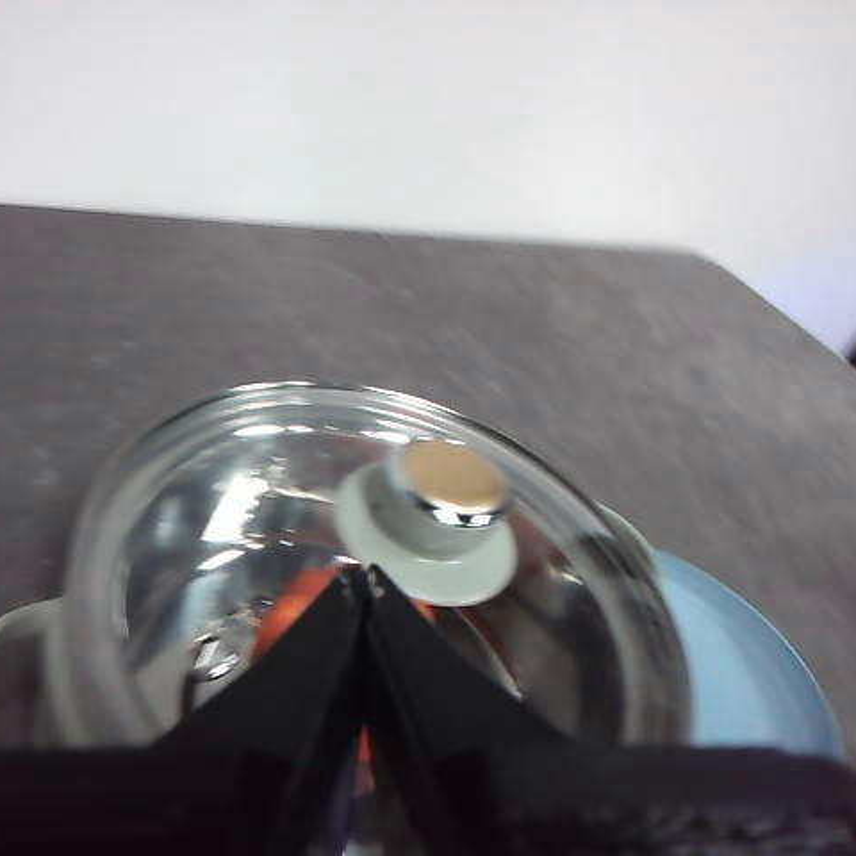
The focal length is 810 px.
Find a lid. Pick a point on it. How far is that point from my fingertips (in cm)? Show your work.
Where the fingertips would meet: at (360, 592), depth ≈ 13.3 cm
Lid: at (366, 537), depth ≈ 28.1 cm
Ahead = object depth - fingertip depth = 28.1 - 13.3 = 14.8 cm
Right of the fingertips ≈ 0.2 cm
Down from the fingertips ≈ 1.1 cm
Distance = sqrt(ahead^2 + right^2 + down^2) = sqrt(14.8^2 + 0.2^2 + 1.1^2) = 14.8 cm
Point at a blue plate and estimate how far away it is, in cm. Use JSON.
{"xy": [740, 662], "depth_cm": 52.9}
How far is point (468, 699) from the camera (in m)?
0.087
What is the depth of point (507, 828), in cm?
5.2
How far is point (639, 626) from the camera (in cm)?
34.2
